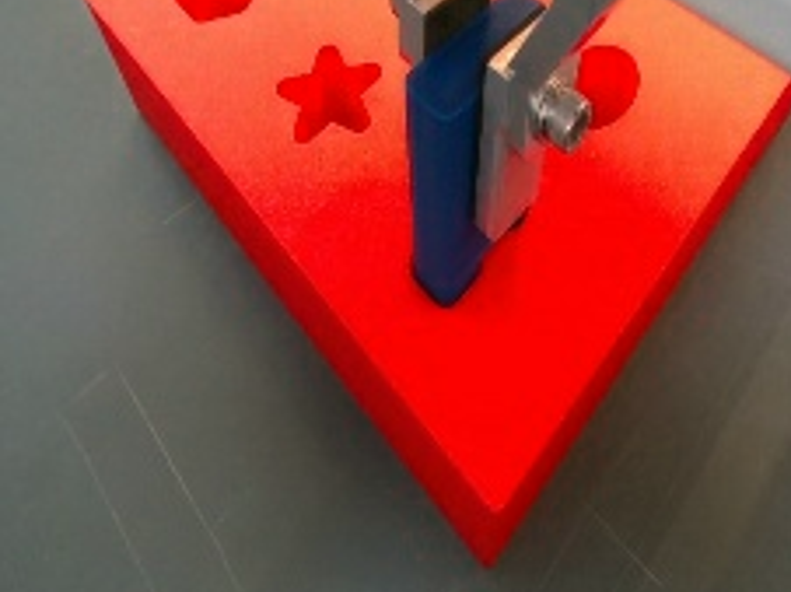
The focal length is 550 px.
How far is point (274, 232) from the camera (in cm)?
16.9
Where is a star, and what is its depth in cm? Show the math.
Location: (334, 92)
Edges: (290, 99), (372, 83)
Span in the image = sqrt((372 - 290)^2 + (99 - 83)^2) = 84 px
Actual span: about 3.1 cm
Distance = focal length * actual span / span in the image = 550 * 3.1 / 84 = 20.3 cm
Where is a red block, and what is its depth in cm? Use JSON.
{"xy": [267, 106], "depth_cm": 19.1}
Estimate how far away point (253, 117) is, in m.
0.189
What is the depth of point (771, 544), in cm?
17.4
